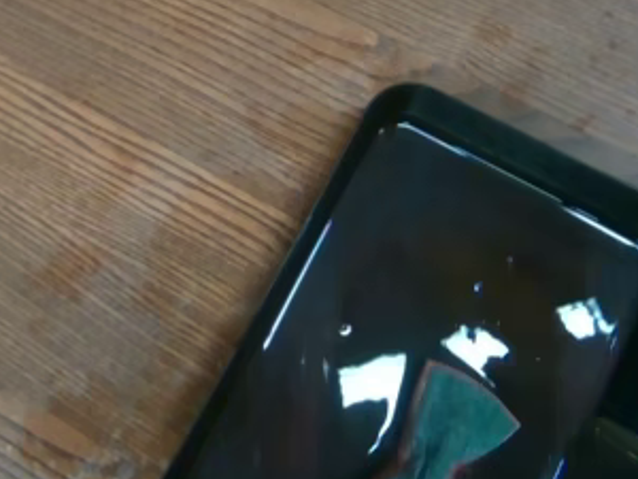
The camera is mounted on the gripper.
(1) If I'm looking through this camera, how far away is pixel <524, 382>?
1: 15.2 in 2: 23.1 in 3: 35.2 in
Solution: 1
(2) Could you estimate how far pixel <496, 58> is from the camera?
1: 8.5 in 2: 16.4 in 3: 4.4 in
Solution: 2
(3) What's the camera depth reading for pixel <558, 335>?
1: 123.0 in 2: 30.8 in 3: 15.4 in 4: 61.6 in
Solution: 3
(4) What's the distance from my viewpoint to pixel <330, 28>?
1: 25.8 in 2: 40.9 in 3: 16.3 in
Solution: 3
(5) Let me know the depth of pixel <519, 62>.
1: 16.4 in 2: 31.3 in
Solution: 1
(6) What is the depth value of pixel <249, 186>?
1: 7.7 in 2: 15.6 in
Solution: 2
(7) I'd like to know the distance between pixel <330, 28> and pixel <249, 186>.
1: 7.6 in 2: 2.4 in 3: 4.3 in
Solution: 3
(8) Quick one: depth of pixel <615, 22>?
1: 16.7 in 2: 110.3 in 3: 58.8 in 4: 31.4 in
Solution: 1
